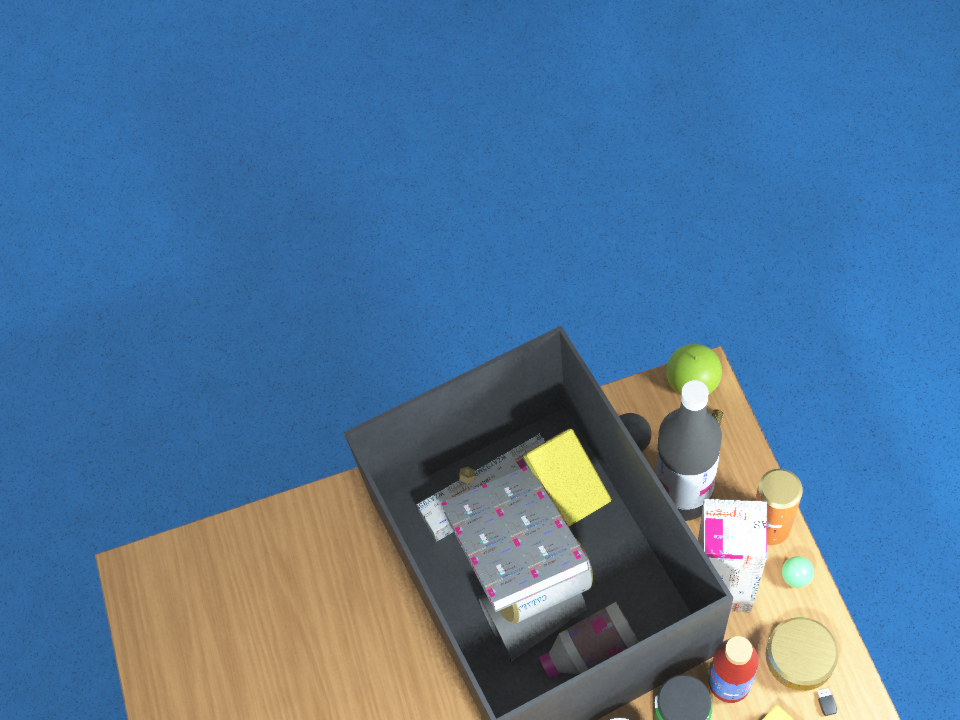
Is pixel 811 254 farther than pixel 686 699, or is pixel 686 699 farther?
pixel 811 254

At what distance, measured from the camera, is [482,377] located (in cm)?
169.9

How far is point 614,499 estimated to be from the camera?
1815mm

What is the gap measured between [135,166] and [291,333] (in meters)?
0.630

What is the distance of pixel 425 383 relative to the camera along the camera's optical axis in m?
2.923

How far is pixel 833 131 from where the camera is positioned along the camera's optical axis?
123.61 inches

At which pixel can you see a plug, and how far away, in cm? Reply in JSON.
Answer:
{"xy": [827, 702], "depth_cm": 166.0}

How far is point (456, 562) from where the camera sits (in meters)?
1.793

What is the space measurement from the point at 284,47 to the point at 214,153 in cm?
35.0

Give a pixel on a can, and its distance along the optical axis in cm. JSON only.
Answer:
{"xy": [801, 653], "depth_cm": 166.5}

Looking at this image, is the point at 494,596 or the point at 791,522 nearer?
the point at 494,596

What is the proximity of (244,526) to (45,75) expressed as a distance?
1.996 m

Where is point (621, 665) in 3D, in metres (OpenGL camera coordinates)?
(0.158, -0.341, -1.524)

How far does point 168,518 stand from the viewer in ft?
9.271

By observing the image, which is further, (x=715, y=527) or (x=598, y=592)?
(x=598, y=592)

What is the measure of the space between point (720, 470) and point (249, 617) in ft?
2.140

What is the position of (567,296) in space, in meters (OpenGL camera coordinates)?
(0.192, 0.139, -2.994)

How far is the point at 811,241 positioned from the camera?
3006 millimetres

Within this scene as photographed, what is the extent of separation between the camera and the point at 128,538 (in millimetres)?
2812
